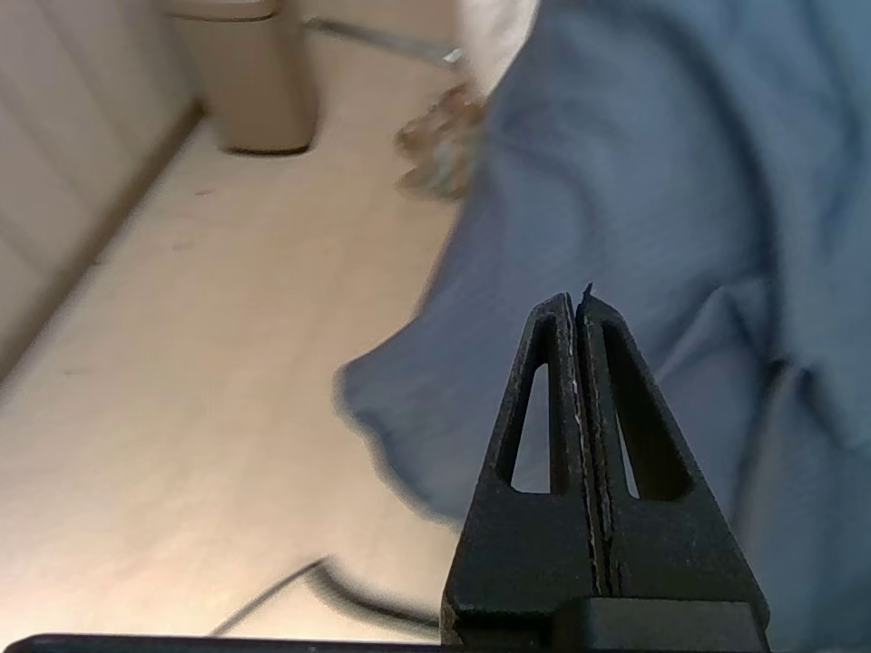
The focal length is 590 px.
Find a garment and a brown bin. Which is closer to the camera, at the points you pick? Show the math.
Garment: pixel (800, 169), depth ≈ 32.5 cm
Brown bin: pixel (240, 33), depth ≈ 99.3 cm
Compare the depths: 32.5 < 99.3
Closer to the camera: garment
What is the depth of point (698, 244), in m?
0.303
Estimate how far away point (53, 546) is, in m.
0.822
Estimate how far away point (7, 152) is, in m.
0.880
